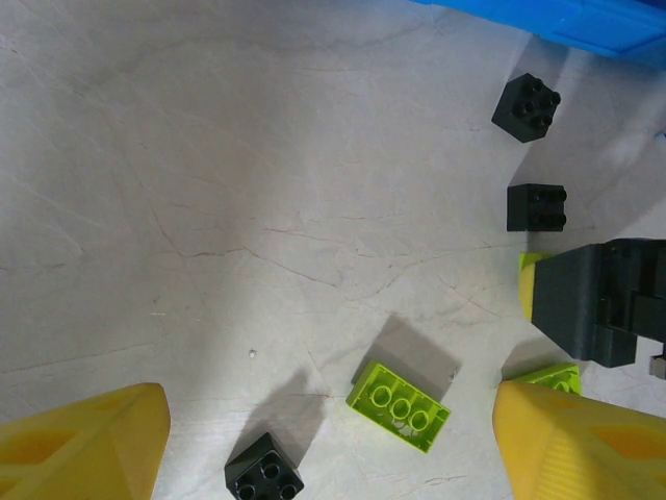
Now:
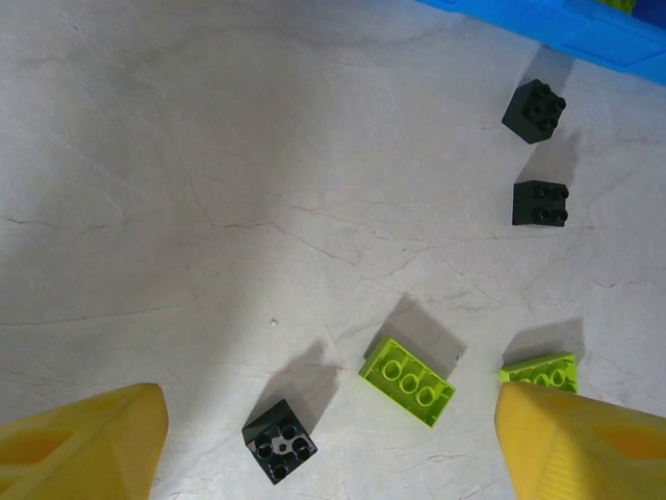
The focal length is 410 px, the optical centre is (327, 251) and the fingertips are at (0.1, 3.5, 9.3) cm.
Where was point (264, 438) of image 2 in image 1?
[246, 479]
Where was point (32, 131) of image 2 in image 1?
out of view
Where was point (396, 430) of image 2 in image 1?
[390, 456]
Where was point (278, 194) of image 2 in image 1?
[249, 216]
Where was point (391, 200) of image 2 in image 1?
[374, 214]
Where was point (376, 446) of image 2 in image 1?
[369, 473]
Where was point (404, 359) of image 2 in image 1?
[394, 384]
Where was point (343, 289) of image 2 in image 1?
[326, 312]
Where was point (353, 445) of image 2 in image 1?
[344, 474]
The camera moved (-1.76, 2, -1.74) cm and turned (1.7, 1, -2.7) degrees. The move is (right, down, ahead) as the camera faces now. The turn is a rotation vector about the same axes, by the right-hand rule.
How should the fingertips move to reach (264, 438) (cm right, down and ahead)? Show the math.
In image 1: (246, 479)
Lens distortion: small
With the camera's turn undone = (246, 479) rotated by (-1.7, -1, 2.7) degrees = (226, 492)
Disparity in y = 492 - 438 = 54 px
Pixels from centre = 492 - 251 = 241 px
Depth = (focal length * move down - pixels from centre * move ahead) / disparity = (410 * 2 - 241 * (-1.74)) / 54 = (820 - (-419.34)) / 54 = 1239.34 / 54 = 23.0 cm
Right of the camera = (x - centre x) * depth / focal length = (264 - 327) * 23.0 / 410 = -3.5 cm
Down from the camera = (y - centre y) * depth / focal length = (438 - 251) * 23.0 / 410 = 10.5 cm
Offset = (right, down, depth) - fingertips = (-3.5, 10.5, 23.0) - (0.1, 3.5, 9.3) = (-3.6, 7.0, 13.7) cm
Between the fingers? no
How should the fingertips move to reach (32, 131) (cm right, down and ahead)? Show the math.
In image 1: out of view, so can't triangulate
Depth by eye ~ 21.0 cm
Right of the camera ~ -15.3 cm
Down from the camera ~ -6.2 cm
Offset = (right, down, depth) - fingertips = (-15.3, -6.2, 21.0) - (0.1, 3.5, 9.3) = (-15.4, -9.7, 11.7) cm
Between the fingers? no
